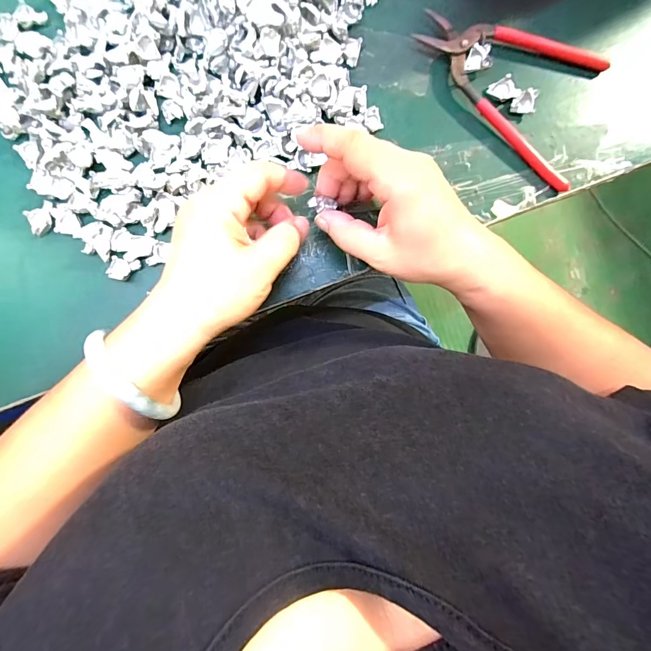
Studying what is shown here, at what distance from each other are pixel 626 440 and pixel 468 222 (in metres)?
0.142

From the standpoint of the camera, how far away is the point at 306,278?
0.274 meters

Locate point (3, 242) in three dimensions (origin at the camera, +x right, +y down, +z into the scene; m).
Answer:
(-0.233, -0.060, 0.250)

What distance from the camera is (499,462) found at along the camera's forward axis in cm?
14.7

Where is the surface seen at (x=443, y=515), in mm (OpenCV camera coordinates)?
(44, 71, 137)

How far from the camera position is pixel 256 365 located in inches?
10.62

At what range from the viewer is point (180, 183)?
25.4 centimetres

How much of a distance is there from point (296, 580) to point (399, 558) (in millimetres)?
37

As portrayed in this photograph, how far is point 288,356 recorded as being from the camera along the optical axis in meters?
0.267

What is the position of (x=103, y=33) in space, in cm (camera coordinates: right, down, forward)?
(-15.7, -20.6, 24.6)

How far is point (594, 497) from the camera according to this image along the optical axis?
0.448 ft

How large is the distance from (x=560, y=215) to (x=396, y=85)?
96.9cm

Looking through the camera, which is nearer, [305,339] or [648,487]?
[648,487]

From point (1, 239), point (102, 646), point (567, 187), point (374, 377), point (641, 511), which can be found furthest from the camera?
point (567, 187)

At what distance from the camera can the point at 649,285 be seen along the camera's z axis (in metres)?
1.055

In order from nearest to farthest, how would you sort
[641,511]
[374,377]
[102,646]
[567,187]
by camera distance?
[102,646] < [641,511] < [374,377] < [567,187]

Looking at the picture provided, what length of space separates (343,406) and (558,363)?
164 millimetres

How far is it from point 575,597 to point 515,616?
0.82 inches

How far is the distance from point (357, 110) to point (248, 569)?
29.1cm

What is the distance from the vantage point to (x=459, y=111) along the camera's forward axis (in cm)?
28.3

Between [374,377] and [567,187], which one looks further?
[567,187]

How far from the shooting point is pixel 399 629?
0.128m
